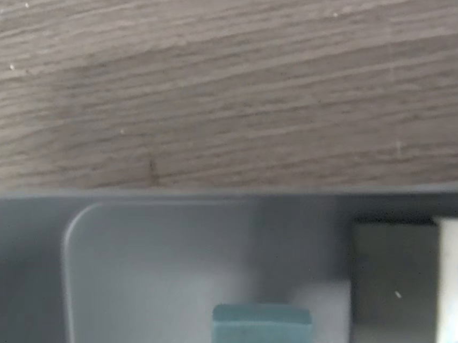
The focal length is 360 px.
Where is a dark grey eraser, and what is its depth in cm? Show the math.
Pixel: (395, 248)
Edges: (351, 300), (436, 302)
Size in pixels = √((436 − 351)² + (302 − 300)²) = 85 px
Real size ≈ 2.5 cm
Distance = focal length × real size ÷ size in pixels = 360 × 2.5 ÷ 85 = 10.6 cm
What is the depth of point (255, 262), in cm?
12.5
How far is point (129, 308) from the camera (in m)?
0.13
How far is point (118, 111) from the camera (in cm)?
12.7
